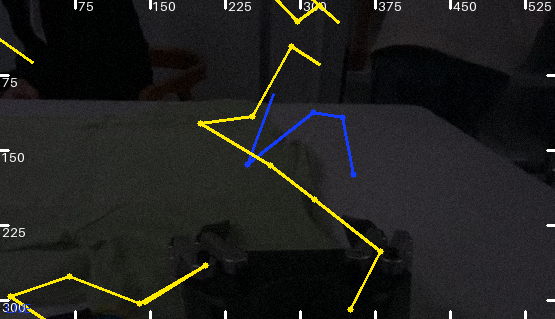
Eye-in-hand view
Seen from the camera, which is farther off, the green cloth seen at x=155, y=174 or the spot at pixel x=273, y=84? the spot at pixel x=273, y=84
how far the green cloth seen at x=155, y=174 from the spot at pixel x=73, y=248 0.11 metres
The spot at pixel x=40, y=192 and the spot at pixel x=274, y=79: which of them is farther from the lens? the spot at pixel x=274, y=79
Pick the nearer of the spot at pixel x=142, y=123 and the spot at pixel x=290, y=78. the spot at pixel x=142, y=123
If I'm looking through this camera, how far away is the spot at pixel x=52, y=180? 0.30 metres
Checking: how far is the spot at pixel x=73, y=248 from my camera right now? 0.22 metres
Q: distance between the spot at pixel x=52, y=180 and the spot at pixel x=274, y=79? 1.57 metres
